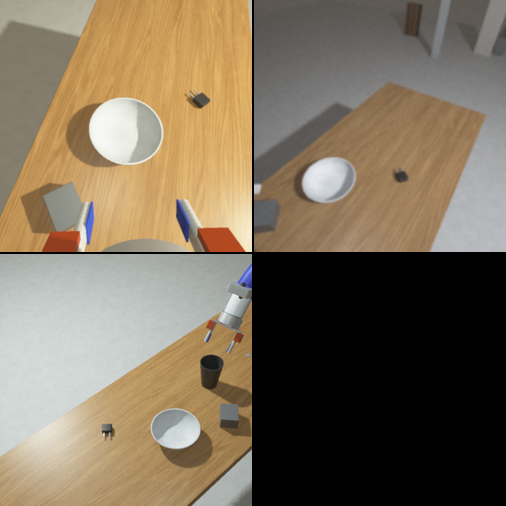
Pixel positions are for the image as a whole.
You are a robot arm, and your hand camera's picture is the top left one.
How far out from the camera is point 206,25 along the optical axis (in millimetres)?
708

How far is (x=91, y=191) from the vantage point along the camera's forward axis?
1.386 feet

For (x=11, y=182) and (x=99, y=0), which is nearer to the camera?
(x=99, y=0)

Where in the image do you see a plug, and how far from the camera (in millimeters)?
(200, 100), 541 millimeters

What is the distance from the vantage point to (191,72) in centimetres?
60.4

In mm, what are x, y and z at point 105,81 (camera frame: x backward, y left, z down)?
(-553, 53, -117)

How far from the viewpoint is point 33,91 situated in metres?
1.224

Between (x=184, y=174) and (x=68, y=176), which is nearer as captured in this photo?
(x=68, y=176)

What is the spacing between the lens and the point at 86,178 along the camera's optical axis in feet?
1.420

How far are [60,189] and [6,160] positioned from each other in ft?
2.641

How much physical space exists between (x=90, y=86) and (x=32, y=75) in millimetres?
905

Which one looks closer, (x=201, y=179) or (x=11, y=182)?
(x=201, y=179)

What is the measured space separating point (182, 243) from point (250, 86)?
1.500 feet

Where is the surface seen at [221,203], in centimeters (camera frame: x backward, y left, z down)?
(-44.7, -19.6, 16.0)

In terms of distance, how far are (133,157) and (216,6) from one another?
650mm

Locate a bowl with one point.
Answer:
(126, 131)

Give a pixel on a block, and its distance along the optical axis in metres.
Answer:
(63,206), 0.364 metres

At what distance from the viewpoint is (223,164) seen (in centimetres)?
48.8

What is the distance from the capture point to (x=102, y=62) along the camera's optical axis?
580 mm

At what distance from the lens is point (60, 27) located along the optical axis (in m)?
1.492
